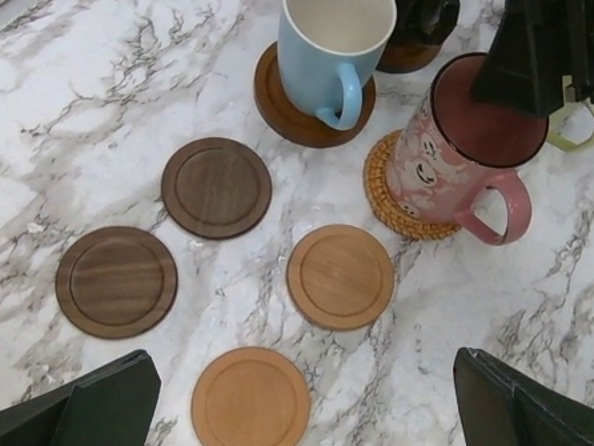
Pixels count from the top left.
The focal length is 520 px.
**Question:** Estimate the bare dark coaster near [216, 183]'s real width, not how big it looks in the image. I need it in mm.
**Answer:** 88 mm

**Question:** Report the depth value at the blue cup. I need it in mm.
**Answer:** 419 mm

